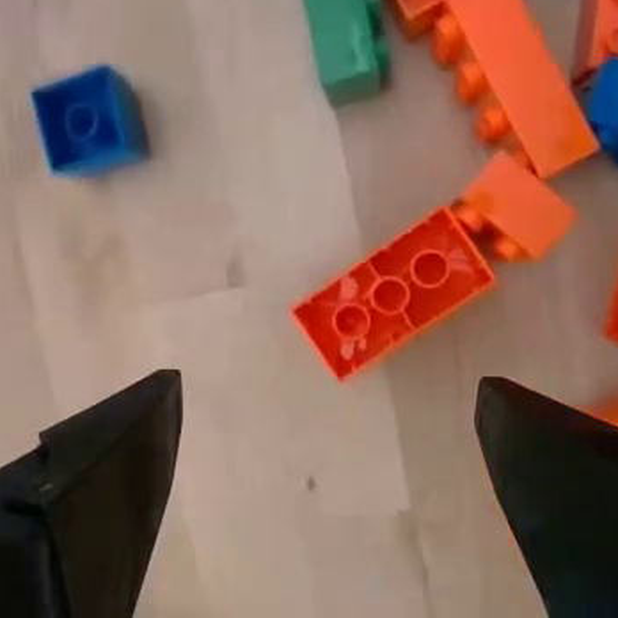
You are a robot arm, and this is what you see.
If the image were rotated 180 degrees in its own plane, which side of the lone orange block near 391,308 would the little blue block near 87,121 be on, right or left?
a: right b: left
a

One statement says the little blue block near 87,121 is right of the image centre; another says it is left. Which should be accepted, the second or the first?
a: the first b: the second
b

